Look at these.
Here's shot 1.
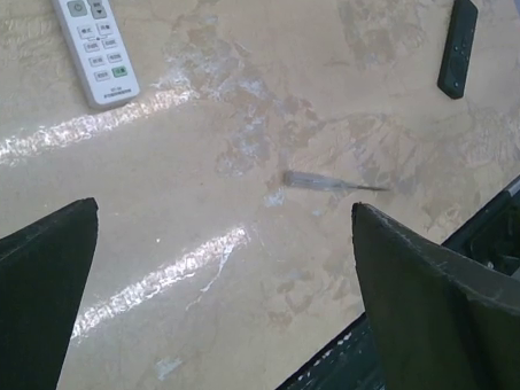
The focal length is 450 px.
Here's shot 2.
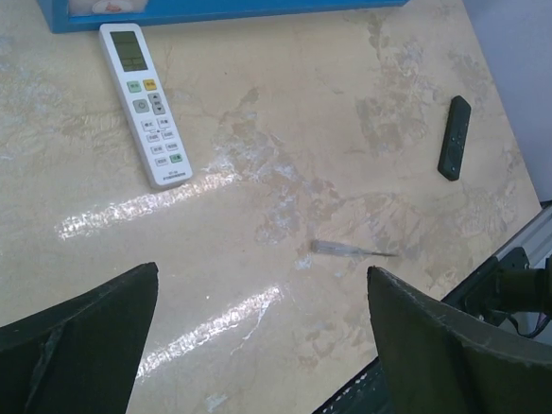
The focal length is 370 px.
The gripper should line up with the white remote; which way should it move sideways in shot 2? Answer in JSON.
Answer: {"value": "left"}
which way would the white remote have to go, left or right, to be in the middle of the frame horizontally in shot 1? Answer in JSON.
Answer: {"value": "right"}
